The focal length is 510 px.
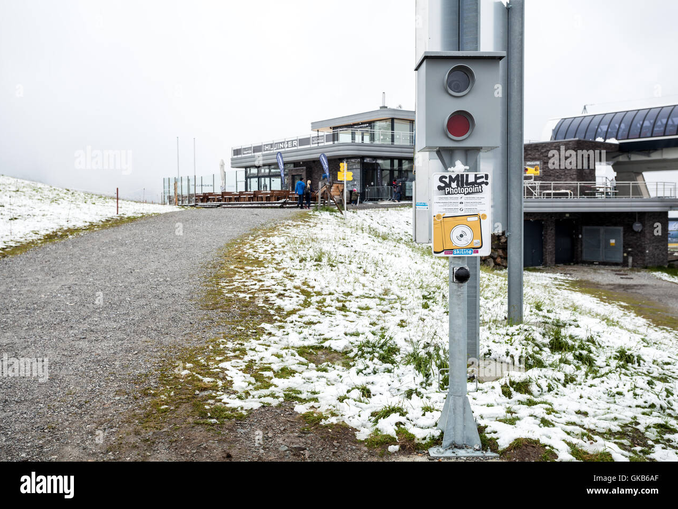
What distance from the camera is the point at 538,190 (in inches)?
1178

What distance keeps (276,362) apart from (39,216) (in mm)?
16153

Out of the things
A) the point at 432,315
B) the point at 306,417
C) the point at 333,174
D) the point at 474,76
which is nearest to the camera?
the point at 474,76

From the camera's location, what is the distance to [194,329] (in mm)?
7056

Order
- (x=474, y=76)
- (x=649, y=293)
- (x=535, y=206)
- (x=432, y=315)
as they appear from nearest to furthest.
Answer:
1. (x=474, y=76)
2. (x=432, y=315)
3. (x=649, y=293)
4. (x=535, y=206)

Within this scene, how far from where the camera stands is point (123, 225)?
1857cm

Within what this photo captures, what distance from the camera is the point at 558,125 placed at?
153ft

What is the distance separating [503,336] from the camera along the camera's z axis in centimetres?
745

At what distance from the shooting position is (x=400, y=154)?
3972 centimetres

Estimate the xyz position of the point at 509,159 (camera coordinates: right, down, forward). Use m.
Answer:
(2.79, -1.56, 8.37)

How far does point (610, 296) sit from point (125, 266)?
16.2 meters

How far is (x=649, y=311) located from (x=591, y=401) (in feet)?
39.8

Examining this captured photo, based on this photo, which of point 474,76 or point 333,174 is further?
point 333,174

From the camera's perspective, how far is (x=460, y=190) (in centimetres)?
405

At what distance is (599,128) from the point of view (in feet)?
142

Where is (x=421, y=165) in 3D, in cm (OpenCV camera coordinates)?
(105, -113, 649)

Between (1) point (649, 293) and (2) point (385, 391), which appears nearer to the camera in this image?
(2) point (385, 391)

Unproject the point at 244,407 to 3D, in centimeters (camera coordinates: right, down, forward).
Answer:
(-90, 145, 487)

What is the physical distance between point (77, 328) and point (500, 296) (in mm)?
8004

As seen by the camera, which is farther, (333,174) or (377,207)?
(333,174)

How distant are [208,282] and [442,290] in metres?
4.61

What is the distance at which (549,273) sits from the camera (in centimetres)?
2571
